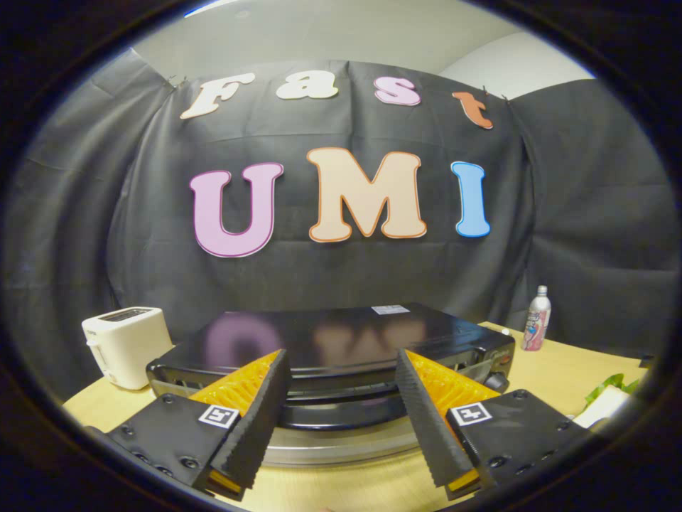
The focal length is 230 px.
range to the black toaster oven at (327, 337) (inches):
9
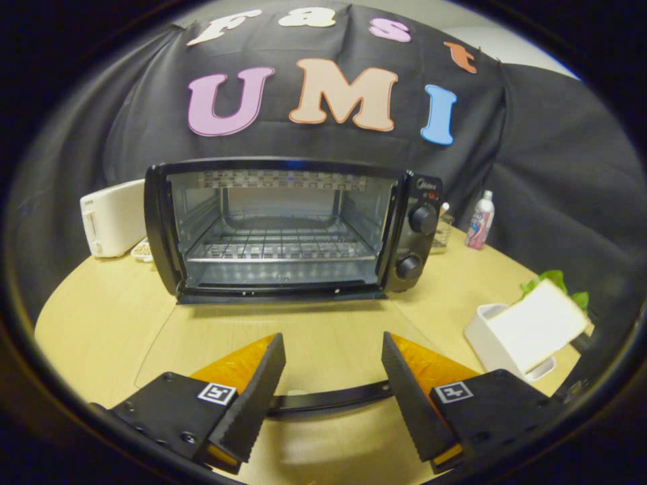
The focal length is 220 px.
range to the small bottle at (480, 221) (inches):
20
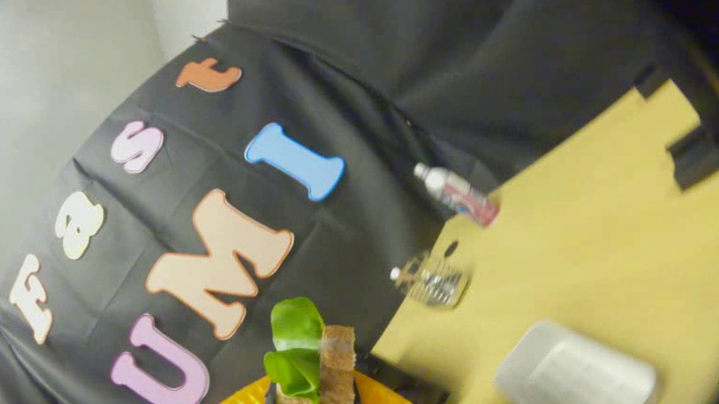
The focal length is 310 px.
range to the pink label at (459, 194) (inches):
23
